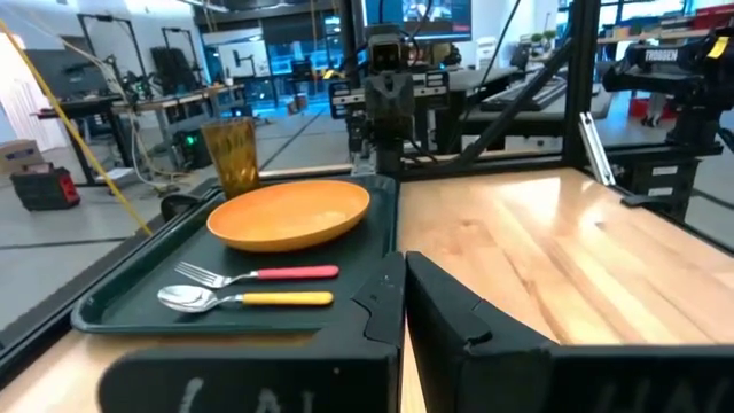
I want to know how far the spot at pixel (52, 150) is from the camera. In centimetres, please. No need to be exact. Approx. 422 centimetres.
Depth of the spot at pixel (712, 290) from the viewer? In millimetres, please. Approx. 335 millimetres.
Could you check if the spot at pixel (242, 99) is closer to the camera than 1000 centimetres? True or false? True.
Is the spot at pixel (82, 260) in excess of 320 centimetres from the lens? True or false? False.
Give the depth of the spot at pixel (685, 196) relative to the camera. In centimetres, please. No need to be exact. Approx. 72 centimetres.
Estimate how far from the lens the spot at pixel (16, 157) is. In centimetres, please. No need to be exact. Approx. 397 centimetres.
